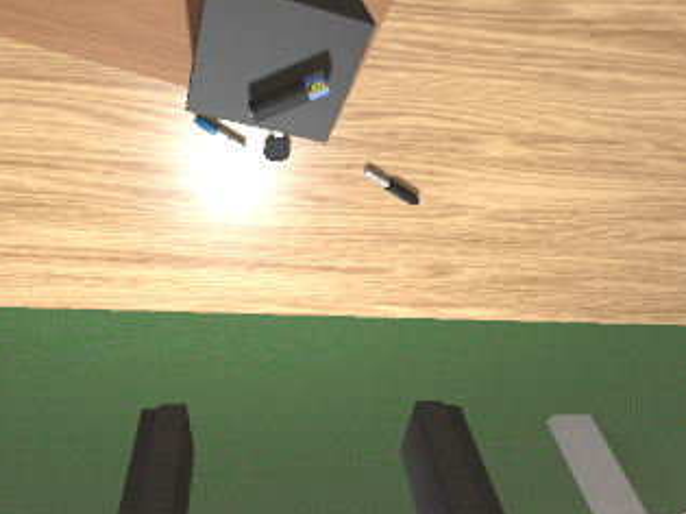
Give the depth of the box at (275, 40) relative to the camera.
27.4 cm
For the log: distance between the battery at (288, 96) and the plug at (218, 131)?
12.5 cm
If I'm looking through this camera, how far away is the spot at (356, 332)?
206.7 cm
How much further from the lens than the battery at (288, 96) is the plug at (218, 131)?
10.1 cm
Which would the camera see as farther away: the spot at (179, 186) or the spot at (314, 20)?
The spot at (179, 186)
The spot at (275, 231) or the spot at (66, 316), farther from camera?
The spot at (66, 316)
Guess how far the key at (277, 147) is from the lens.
41.3 cm
